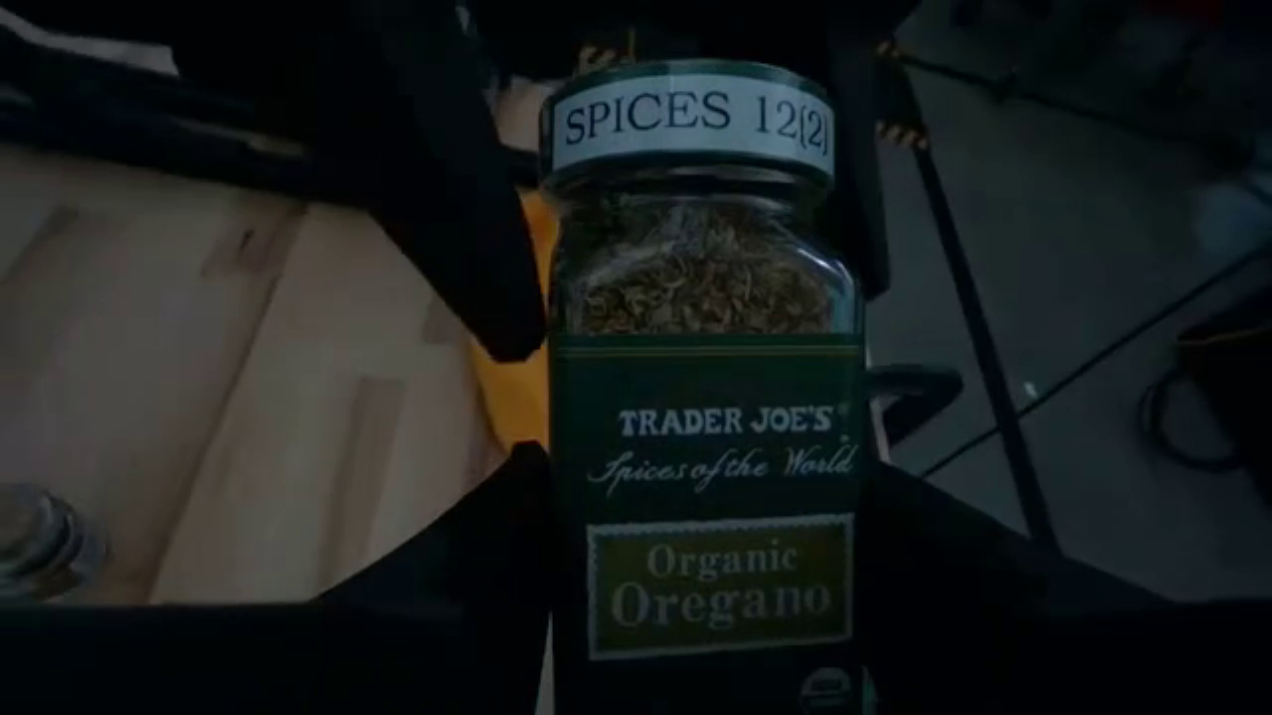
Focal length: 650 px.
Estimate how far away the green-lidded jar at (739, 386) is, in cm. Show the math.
Physical size ≈ 4.1 cm
Endpoints: (552, 392), (861, 383)
Size in the image = sqrt((861 - 552)^2 + (392 - 383)^2) = 309 px
Depth = focal length * physical size / size in the image = 650 * 4.1 / 309 = 8.6 cm
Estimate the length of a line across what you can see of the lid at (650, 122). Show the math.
Physical size ≈ 4.2 cm
Endpoints: (541, 122), (833, 122)
Size in the image = 833 - 541 = 292 px
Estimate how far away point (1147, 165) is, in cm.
259.4
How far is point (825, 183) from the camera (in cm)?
9.2
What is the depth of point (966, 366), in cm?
173.9
